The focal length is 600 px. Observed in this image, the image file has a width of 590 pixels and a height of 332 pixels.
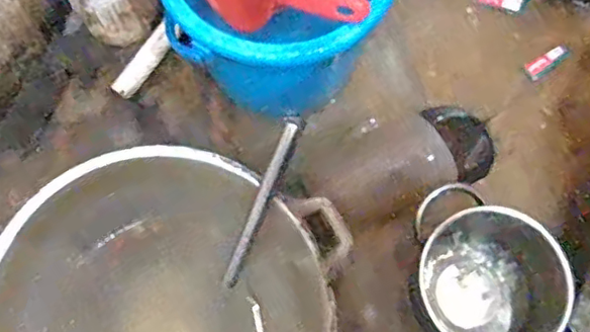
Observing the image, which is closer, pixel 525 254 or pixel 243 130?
pixel 525 254

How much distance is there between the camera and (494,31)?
0.896 metres

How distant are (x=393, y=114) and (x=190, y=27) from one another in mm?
337

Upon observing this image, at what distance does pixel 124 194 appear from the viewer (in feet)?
2.428

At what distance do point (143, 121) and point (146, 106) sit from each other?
2.2cm

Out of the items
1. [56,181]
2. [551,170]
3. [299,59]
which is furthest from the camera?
[551,170]

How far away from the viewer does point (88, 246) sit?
72.4cm

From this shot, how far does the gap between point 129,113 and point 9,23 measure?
0.193 metres

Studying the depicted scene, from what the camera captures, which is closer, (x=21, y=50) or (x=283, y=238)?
(x=283, y=238)

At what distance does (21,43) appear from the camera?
82.6cm

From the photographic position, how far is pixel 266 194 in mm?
708

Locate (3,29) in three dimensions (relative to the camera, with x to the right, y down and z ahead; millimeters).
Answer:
(-385, -179, 789)

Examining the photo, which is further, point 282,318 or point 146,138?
point 146,138

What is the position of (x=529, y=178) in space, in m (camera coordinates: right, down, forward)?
(0.322, 0.017, 0.819)

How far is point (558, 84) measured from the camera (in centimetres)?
86.8

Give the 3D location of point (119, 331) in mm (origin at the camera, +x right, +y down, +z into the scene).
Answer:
(-209, 197, 712)

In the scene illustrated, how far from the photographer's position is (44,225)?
0.708 metres

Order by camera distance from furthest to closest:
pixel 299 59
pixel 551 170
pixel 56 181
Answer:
pixel 551 170
pixel 56 181
pixel 299 59

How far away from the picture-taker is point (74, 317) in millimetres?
698

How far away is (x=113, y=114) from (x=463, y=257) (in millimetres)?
524

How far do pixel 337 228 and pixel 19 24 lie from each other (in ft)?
1.680

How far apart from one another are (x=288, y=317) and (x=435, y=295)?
204mm

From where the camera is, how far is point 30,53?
84.6 cm
